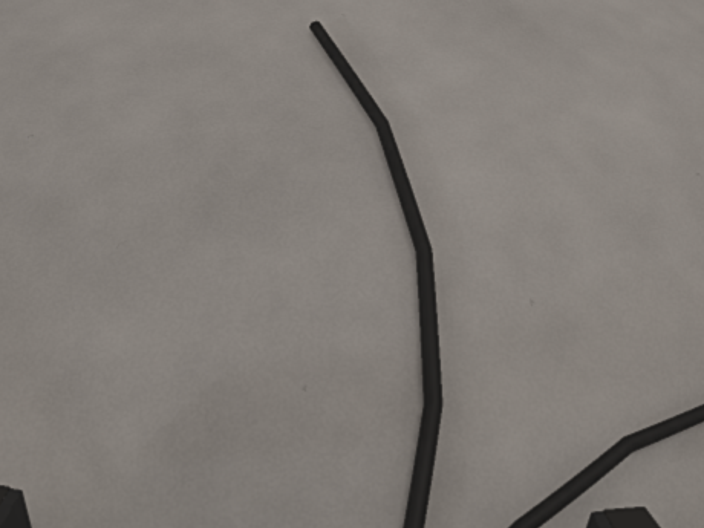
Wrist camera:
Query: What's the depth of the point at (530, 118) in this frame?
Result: Approximately 17.7 centimetres.
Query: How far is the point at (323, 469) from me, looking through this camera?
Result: Looks like 11.6 centimetres.
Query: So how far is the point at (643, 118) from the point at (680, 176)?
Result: Approximately 2.4 centimetres.
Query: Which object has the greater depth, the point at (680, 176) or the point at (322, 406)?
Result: The point at (680, 176), I'd say.
